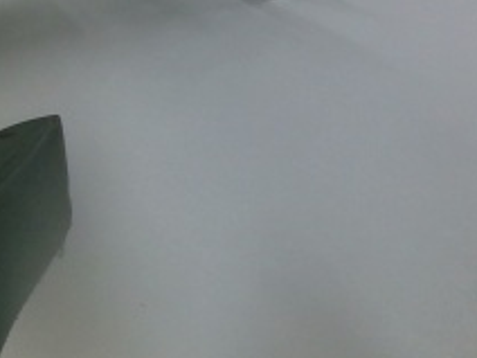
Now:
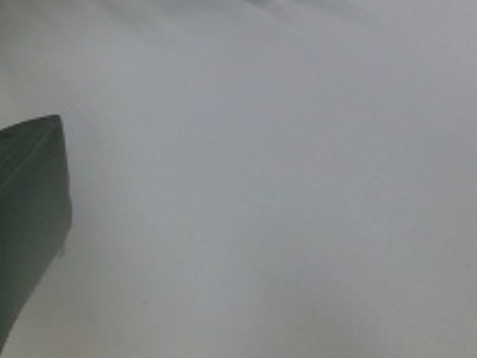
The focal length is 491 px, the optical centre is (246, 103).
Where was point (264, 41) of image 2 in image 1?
[262, 42]
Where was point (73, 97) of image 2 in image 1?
[71, 99]
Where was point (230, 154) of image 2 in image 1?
[229, 155]
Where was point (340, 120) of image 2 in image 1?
[339, 120]
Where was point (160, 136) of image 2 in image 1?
[159, 138]
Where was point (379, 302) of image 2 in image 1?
[379, 303]
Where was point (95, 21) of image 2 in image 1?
[94, 23]
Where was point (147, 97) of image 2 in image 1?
[146, 100]
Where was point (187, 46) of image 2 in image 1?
[186, 47]
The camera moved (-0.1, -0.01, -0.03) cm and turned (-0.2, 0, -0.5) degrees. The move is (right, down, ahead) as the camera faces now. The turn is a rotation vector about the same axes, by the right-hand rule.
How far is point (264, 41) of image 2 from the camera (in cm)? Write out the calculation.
Match in image 1: (262, 42)
Lens distortion: small
With the camera's turn undone = (262, 42) rotated by (0.2, 0, 0.5) degrees = (263, 40)
Shift in x = 263 - 264 = -1 px, too small to triangulate
Estimated depth: about 36.7 cm
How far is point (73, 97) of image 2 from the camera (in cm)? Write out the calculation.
Match in image 1: (71, 99)
Lens distortion: small
With the camera's turn undone = (71, 99) rotated by (0.2, 0, 0.5) degrees = (71, 96)
Shift in x = 71 - 73 = -2 px, too small to triangulate
Estimated depth: about 32.6 cm
